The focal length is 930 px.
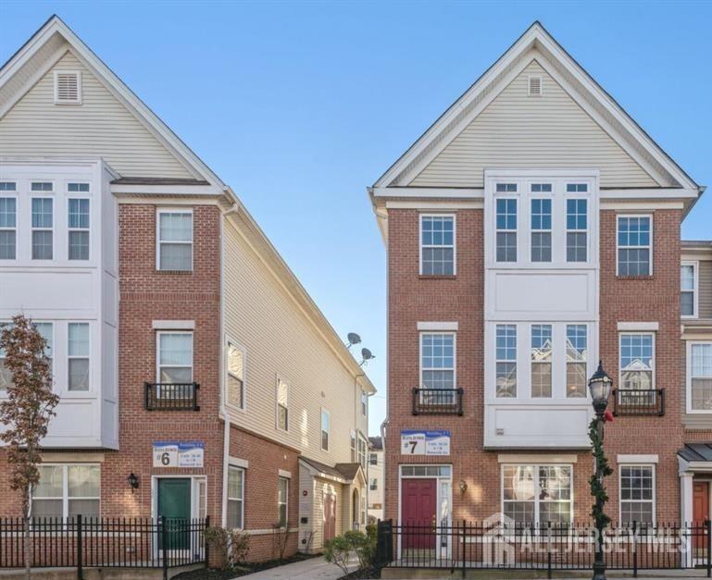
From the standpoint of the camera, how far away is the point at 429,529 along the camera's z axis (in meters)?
24.4

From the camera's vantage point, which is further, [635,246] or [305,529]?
[305,529]

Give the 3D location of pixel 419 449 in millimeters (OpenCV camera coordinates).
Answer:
(1708, 4258, 24828)

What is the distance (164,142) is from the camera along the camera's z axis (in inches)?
989

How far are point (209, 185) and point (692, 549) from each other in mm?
15477

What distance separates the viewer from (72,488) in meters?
23.7

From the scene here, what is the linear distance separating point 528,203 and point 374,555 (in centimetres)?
1009

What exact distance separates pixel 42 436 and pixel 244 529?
825 centimetres

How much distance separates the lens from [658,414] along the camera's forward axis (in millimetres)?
24812

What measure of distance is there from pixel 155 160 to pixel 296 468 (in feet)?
49.6

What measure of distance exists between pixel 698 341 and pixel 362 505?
29055mm

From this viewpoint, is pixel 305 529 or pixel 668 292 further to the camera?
pixel 305 529

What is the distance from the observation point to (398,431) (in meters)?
24.9

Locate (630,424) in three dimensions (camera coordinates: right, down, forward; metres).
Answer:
(7.35, 3.59, 24.83)

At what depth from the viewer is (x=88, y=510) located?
931 inches

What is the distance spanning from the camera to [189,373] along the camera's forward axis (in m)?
24.4

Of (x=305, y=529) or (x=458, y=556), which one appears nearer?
(x=458, y=556)

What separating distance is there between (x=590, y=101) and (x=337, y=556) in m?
14.1

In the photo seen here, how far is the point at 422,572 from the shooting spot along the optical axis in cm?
2228

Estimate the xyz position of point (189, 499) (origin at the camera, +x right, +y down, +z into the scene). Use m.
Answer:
(-4.30, 5.42, 23.97)

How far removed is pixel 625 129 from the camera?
2552 centimetres
